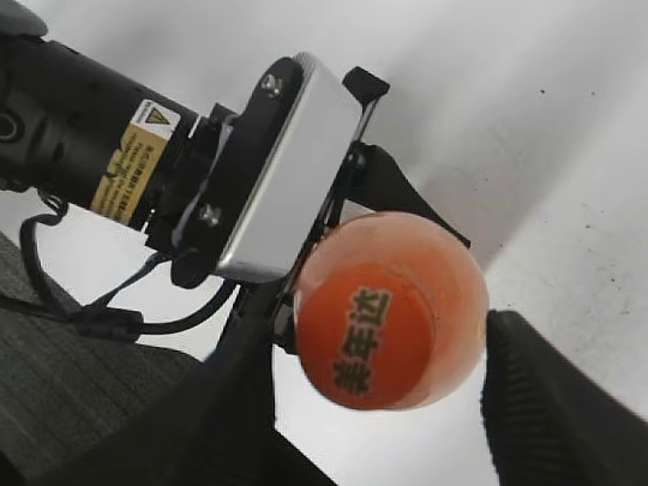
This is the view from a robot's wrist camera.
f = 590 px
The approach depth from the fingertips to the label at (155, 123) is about five inches.
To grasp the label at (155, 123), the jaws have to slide left.
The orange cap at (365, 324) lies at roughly five inches from the camera.
